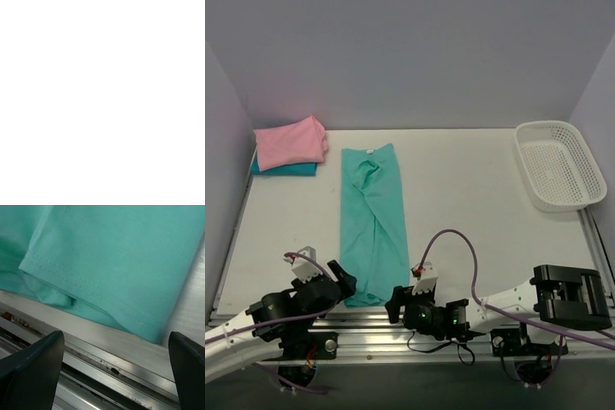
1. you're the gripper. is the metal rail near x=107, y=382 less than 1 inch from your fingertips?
No
